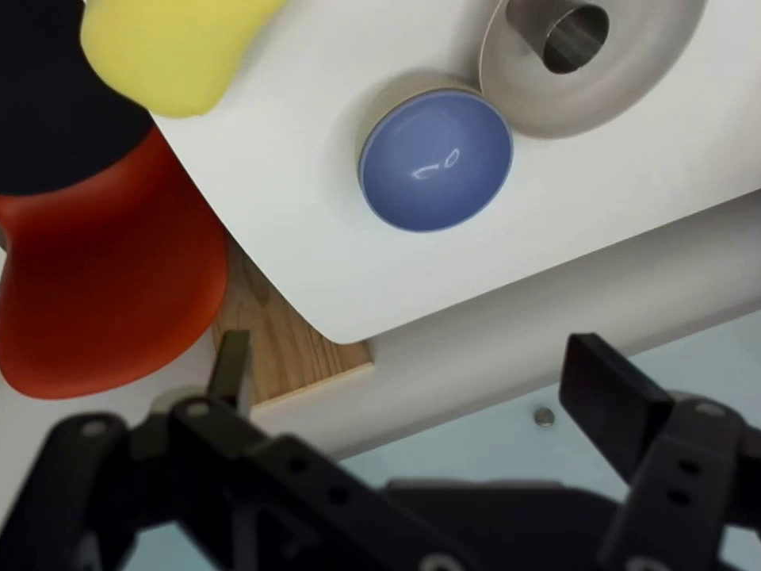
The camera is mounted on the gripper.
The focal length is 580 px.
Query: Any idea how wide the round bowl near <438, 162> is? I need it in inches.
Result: 5.9 in
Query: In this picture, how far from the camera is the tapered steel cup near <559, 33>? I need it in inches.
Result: 19.4 in
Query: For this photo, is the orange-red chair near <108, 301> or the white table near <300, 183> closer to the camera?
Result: the white table
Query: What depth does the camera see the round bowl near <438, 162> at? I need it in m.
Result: 0.625 m
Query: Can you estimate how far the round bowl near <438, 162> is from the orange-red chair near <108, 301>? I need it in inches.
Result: 20.9 in
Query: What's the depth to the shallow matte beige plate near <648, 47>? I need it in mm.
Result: 597 mm
